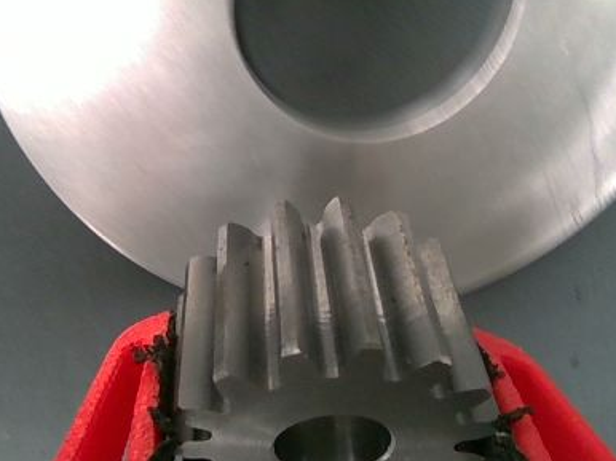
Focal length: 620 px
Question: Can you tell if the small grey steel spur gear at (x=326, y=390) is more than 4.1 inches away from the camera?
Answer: No.

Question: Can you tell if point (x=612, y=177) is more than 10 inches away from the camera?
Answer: No.

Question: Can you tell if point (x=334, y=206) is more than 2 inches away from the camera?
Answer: Yes.

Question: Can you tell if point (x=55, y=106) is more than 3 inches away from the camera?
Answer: Yes.

